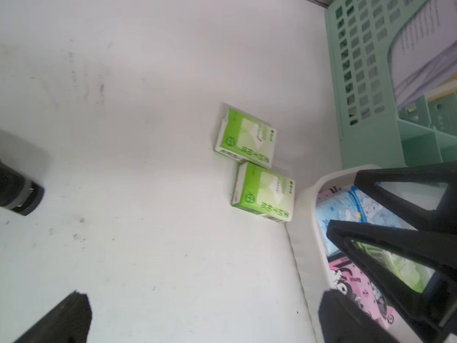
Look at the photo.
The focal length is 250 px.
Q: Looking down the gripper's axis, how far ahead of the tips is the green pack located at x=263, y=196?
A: 18.7 centimetres
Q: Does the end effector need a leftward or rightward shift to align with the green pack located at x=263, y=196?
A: right
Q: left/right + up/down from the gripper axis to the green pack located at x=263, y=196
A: 6.9 centimetres to the right, 8.0 centimetres down
